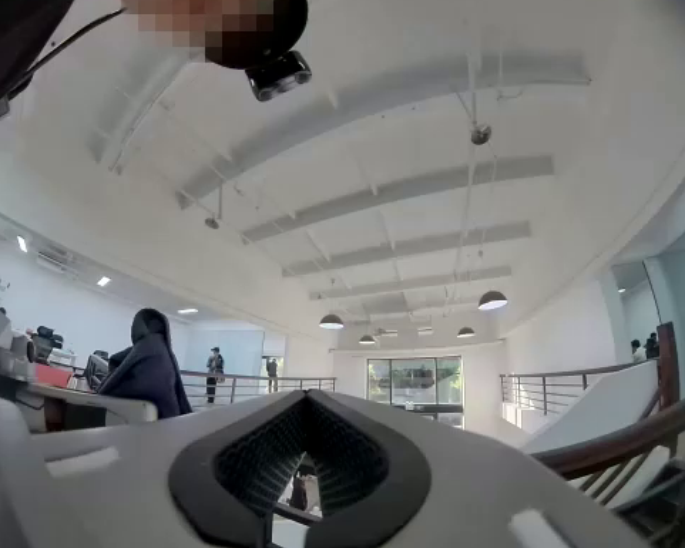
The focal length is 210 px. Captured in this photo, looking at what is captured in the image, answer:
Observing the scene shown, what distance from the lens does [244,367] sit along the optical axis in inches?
164.09

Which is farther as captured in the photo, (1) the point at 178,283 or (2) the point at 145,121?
(1) the point at 178,283

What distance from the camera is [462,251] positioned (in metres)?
3.34

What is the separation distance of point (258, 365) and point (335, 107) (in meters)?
4.53

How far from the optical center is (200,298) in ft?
7.96

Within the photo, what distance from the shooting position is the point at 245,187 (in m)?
2.30

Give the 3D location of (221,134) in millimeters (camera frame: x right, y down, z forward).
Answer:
(-1026, -1277, 1583)

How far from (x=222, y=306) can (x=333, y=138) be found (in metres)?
2.53

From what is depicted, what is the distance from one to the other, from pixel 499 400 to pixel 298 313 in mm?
5331

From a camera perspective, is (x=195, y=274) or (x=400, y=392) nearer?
(x=195, y=274)

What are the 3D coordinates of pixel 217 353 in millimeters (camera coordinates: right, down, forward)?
(-2889, 1844, 4285)

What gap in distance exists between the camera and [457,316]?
5250mm

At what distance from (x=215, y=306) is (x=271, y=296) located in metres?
1.19

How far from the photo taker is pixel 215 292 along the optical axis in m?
2.68

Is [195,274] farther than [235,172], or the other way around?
[195,274]

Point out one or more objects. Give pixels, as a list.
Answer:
- handrail [675, 424]
- thin slit [292, 481]

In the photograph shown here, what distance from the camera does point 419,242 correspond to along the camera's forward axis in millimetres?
3253

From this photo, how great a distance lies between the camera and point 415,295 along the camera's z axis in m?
4.69
